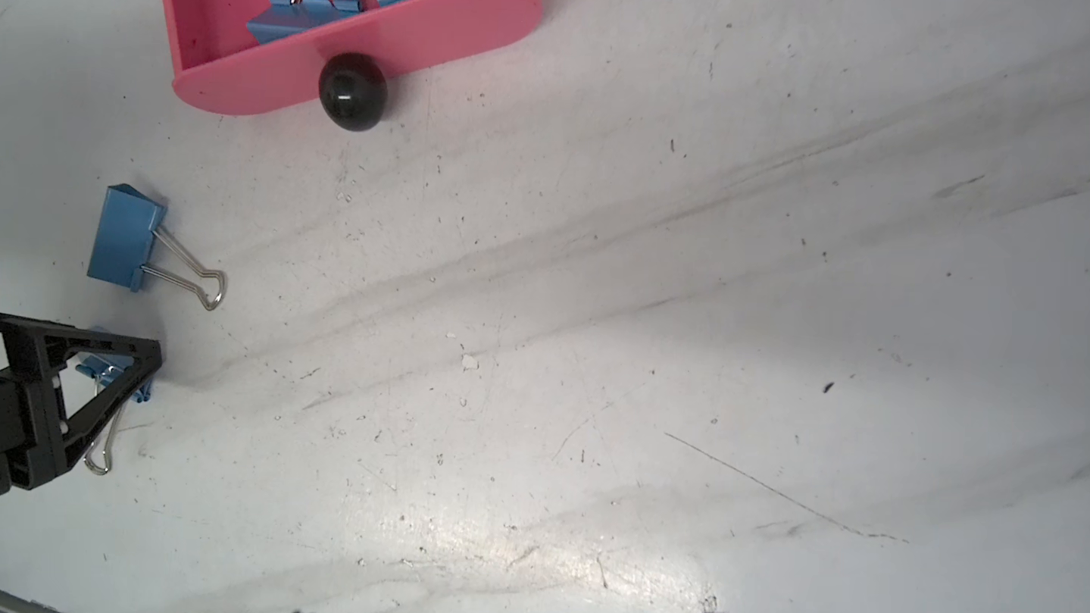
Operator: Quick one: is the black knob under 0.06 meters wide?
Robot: Yes.
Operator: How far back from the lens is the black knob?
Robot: Maybe 0.223 meters.
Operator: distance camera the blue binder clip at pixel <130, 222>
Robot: It's 0.279 meters away.
